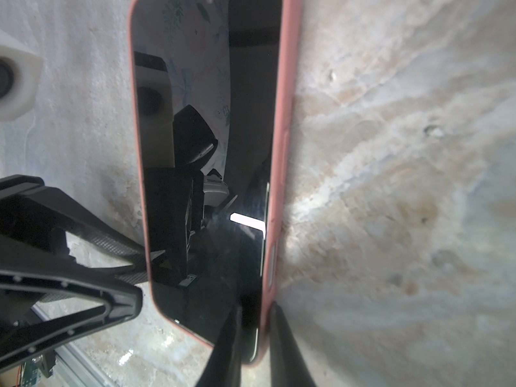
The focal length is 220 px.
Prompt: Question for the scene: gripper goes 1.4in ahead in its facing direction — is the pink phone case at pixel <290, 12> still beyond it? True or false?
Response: False

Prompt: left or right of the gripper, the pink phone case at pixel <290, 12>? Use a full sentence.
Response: To center on the pink phone case at pixel <290, 12>, the arm must translate right.

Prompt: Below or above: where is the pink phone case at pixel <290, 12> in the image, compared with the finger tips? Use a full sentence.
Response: The pink phone case at pixel <290, 12> appears above the finger tips in the image.

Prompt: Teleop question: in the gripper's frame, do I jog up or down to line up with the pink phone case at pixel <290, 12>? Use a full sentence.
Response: In the gripper's own frame, pointing straight at the pink phone case at pixel <290, 12> requires the gripper to move up.

